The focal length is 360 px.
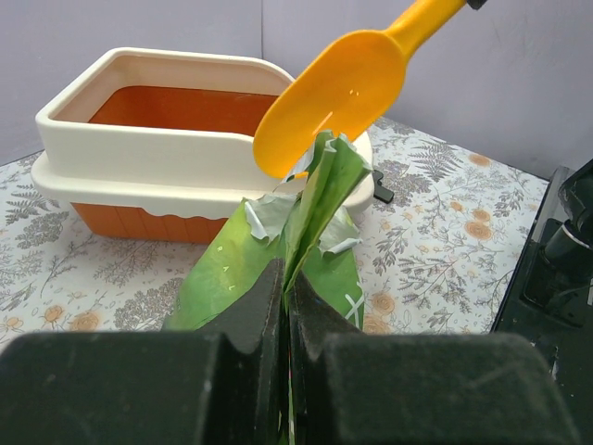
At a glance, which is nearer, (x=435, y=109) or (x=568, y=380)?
(x=568, y=380)

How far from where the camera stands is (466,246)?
0.517 meters

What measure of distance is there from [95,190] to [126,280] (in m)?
0.116

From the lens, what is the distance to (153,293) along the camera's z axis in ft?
1.370

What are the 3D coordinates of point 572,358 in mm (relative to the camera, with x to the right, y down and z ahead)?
(315, 147, 399)

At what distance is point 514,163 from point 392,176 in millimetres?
298

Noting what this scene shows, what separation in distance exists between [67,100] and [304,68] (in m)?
0.646

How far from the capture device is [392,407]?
0.029 m

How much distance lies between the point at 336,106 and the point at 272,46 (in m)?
0.794

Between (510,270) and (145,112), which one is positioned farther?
(145,112)

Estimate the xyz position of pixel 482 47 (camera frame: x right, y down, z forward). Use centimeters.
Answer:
(35.4, -32.7, 65.9)

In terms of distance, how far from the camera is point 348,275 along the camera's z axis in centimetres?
21.9

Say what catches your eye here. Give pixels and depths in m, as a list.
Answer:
- white-and-orange plastic litter box (139, 153): 0.364 m

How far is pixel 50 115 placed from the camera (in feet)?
1.194

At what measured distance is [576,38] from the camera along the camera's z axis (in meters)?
0.579

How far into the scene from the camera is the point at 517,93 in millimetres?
664

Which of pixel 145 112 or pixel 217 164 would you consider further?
pixel 145 112

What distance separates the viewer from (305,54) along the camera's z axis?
893mm
